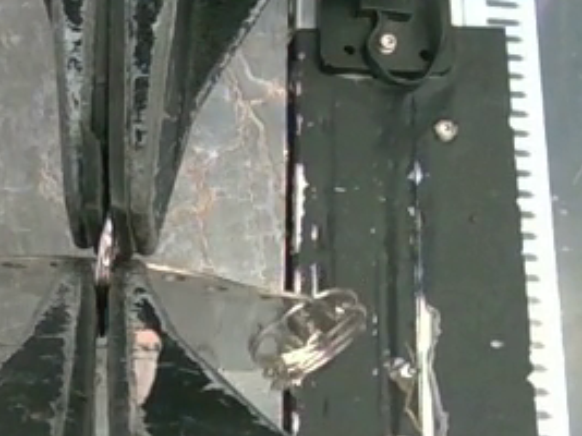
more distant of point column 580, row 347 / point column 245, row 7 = point column 580, row 347
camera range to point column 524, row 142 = 51.2 centimetres
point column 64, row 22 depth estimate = 12.4 centimetres
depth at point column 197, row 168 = 48.2 centimetres
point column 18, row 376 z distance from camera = 9.6 centimetres
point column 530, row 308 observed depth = 48.6 centimetres
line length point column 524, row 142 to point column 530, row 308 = 8.6 centimetres
